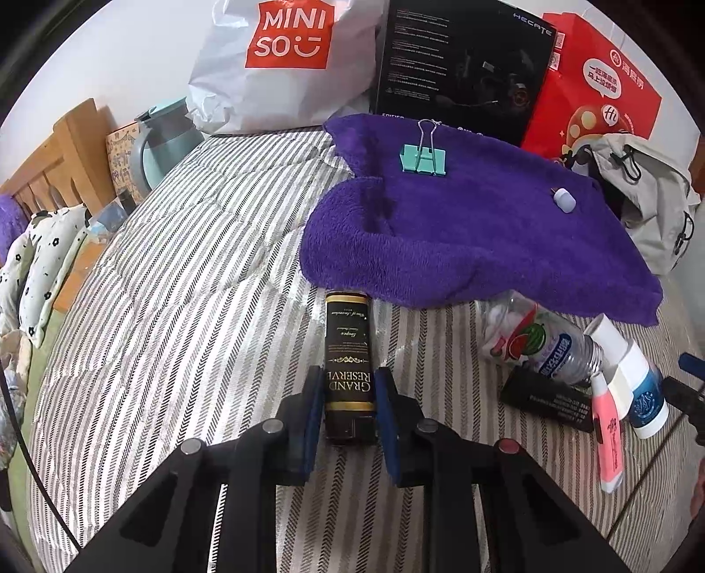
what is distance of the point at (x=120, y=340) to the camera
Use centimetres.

12.7 cm

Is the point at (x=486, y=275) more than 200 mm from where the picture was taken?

no

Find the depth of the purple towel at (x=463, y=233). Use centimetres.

18.0 cm

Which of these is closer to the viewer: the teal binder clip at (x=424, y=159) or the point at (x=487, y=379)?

the point at (x=487, y=379)

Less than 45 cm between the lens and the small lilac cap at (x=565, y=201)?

yes

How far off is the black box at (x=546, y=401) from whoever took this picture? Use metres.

0.107 m

